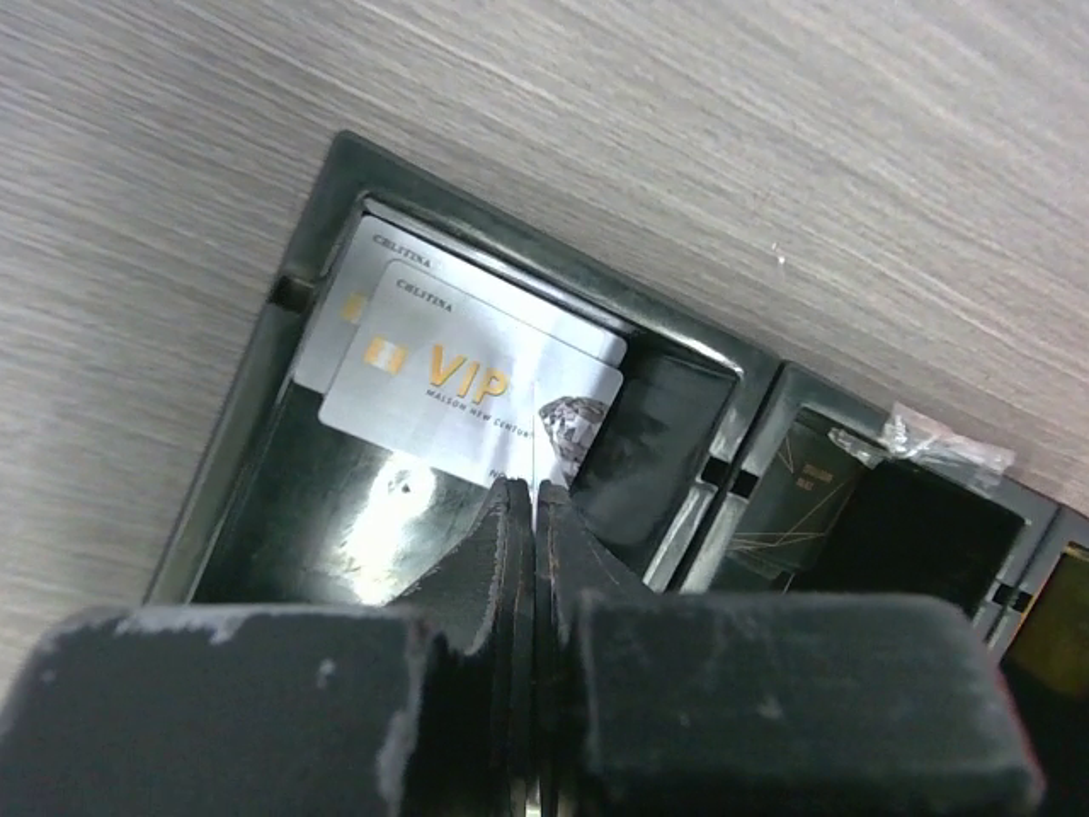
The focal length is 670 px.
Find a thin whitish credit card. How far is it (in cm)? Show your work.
Position in the image: (444, 382)
Endpoints: (355, 338), (584, 449)
Size in pixels = sqrt((584 - 355)^2 + (449 - 338)^2) = 254 px
True size: about 8.3 cm
Depth = focal length * true size / size in pixels = 670 * 8.3 / 254 = 21.9 cm
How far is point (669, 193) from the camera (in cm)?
23.6
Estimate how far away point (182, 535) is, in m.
0.145
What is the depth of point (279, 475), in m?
0.220
